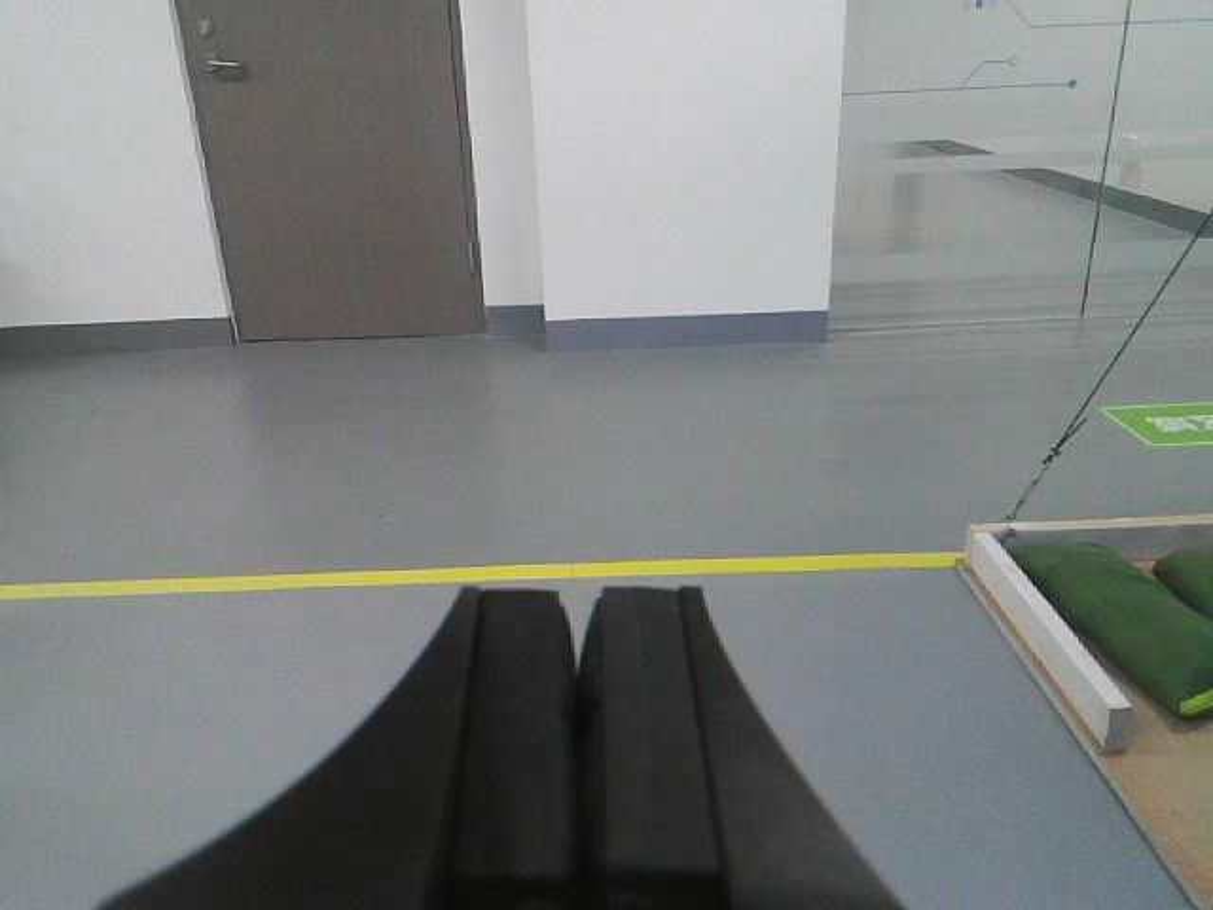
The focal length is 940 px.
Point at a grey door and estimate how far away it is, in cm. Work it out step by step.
Pixel: (332, 163)
Opposite edges: (207, 177), (468, 154)
Span in pixels = √((468 − 207)² + (177 − 154)²) = 262 px
Actual span ≈ 88.9 cm
Depth = focal length × actual span ÷ span in pixels = 940 × 88.9 ÷ 262 = 319.0 cm
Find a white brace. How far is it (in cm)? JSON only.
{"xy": [1045, 636], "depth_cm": 148.6}
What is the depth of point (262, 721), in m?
1.486
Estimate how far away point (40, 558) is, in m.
2.015
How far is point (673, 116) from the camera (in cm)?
290.3
